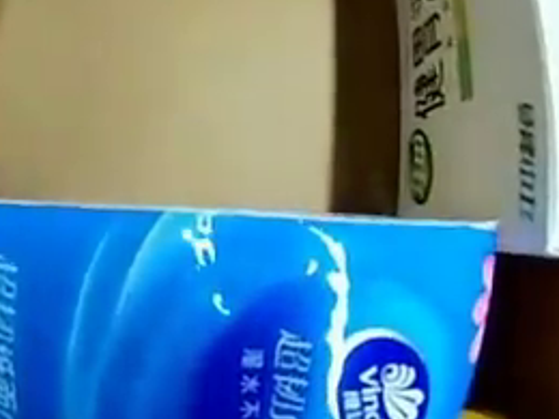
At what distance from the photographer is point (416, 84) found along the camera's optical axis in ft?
0.377

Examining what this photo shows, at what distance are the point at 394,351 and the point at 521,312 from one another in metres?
0.057

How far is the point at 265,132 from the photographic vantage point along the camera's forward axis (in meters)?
0.121

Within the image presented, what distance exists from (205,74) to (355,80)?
43 mm

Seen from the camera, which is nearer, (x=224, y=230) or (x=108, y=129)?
(x=224, y=230)

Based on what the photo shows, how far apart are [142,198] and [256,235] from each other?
0.202ft

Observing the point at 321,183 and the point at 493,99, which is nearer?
the point at 493,99

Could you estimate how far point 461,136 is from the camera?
9.2 cm

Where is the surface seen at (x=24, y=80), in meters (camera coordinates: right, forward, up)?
(-0.070, 0.108, 0.037)

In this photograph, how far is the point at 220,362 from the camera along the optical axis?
0.198 ft

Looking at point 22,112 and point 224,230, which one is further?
point 22,112

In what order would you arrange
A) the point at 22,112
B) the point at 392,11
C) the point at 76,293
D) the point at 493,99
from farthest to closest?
the point at 392,11 > the point at 22,112 > the point at 493,99 > the point at 76,293

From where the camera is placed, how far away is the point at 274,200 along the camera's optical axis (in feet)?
0.396

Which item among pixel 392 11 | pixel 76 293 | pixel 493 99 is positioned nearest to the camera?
pixel 76 293

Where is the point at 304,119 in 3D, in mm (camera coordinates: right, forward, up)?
(7, 123, 25)

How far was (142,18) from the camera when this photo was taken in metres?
0.115

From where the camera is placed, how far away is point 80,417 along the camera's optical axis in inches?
2.24

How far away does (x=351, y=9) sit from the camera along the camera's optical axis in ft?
0.415

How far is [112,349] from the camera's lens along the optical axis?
0.191 ft

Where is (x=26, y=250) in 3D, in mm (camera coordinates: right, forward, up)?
(-35, 56, -6)

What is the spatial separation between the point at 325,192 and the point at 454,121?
4.2 cm

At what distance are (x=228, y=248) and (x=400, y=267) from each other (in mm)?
26
